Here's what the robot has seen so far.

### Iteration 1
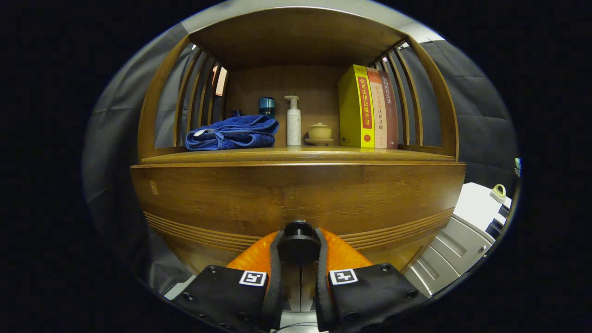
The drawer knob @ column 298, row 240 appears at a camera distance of 108 millimeters.

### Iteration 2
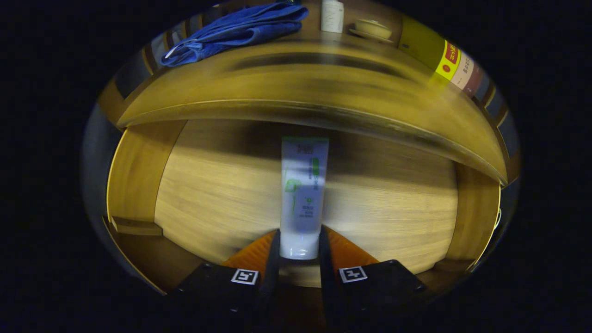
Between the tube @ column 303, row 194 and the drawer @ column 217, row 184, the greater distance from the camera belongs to the drawer.
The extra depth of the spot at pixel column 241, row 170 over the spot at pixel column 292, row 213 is 31 millimeters.

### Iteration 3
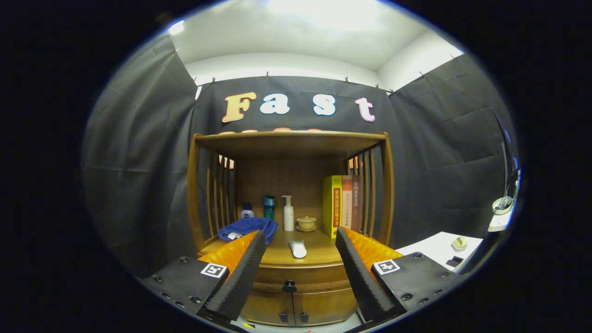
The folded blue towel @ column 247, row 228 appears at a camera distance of 537 millimeters.
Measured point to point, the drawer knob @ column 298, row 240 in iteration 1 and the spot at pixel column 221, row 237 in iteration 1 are 109 millimeters apart.
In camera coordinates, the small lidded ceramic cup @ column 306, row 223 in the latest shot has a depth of 702 millimeters.
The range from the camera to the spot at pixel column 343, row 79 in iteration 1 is 451 millimeters.
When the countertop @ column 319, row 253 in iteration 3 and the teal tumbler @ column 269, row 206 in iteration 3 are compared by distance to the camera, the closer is the countertop.
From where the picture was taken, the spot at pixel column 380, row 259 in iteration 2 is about 131 millimeters away.
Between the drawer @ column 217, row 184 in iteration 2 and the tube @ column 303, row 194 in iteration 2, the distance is 103 millimeters.
